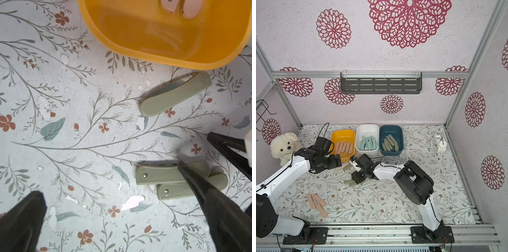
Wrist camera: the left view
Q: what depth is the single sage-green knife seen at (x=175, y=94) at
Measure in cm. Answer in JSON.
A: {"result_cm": 22.0}
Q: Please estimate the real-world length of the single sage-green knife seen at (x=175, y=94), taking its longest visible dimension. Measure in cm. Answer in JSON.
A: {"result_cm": 10.1}
